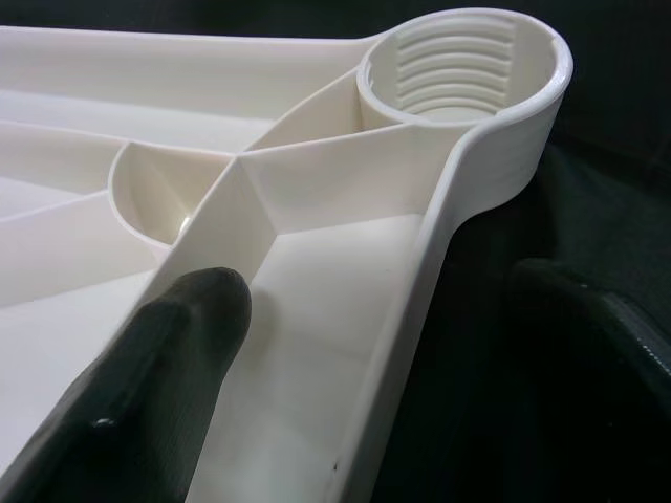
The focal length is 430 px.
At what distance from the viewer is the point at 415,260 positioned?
0.079m

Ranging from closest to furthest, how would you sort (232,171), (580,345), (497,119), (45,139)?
(580,345), (497,119), (232,171), (45,139)

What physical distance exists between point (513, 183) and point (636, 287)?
39 millimetres

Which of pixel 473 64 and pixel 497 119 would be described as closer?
pixel 497 119

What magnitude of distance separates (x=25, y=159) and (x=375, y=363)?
16.8 cm

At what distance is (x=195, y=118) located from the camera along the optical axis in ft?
0.572

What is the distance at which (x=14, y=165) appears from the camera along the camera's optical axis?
16.7 cm

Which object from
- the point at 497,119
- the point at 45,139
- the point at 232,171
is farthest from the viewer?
the point at 45,139

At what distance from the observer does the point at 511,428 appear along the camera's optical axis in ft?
0.281

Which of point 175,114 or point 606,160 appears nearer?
point 606,160

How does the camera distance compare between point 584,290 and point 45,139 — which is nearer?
point 584,290

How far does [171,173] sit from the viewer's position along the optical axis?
0.132 meters

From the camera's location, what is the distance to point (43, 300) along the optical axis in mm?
138

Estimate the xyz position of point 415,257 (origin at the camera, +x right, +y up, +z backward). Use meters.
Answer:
(0.014, -0.001, -0.080)

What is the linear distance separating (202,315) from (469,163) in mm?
66

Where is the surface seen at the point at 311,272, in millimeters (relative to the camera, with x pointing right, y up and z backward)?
(-8, -6, -122)

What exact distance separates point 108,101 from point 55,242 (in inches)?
3.80

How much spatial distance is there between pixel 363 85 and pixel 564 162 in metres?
0.066

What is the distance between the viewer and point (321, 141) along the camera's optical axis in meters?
0.109

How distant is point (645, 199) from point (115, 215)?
15.0cm

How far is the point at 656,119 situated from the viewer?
0.424 feet

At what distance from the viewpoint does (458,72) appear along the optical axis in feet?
0.418

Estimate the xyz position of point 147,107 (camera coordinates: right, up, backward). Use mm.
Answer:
(-86, 66, -187)
